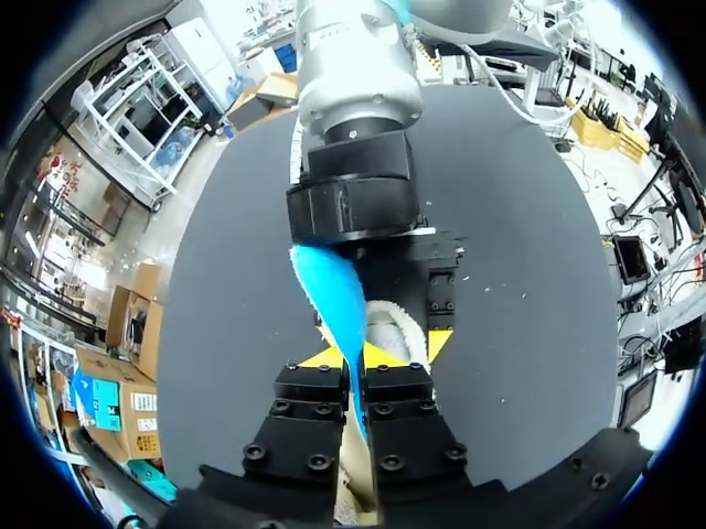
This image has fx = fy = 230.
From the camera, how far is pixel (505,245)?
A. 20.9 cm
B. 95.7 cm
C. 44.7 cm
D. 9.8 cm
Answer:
A.
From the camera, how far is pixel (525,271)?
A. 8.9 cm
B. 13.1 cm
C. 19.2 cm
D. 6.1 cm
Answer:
C.
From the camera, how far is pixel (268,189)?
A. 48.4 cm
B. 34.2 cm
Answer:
B.
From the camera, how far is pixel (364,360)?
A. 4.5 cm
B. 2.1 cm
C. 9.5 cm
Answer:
C.
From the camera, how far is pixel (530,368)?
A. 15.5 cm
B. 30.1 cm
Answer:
A.
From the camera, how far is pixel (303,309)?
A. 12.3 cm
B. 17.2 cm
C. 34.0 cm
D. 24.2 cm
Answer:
D.
